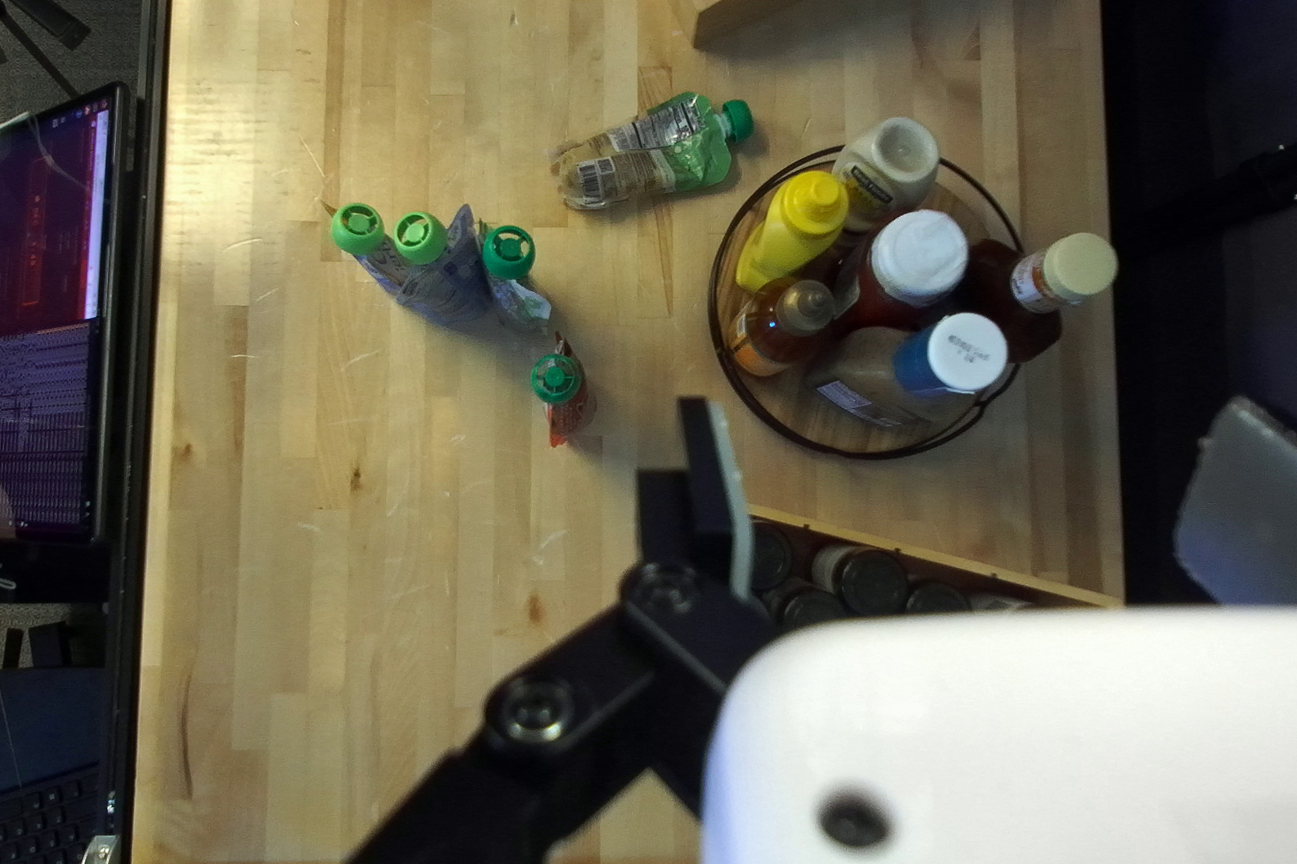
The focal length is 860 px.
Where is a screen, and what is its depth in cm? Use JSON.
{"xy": [38, 319], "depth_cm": 71.0}
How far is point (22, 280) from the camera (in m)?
0.730
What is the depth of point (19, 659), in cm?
143.3
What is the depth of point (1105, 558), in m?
0.675
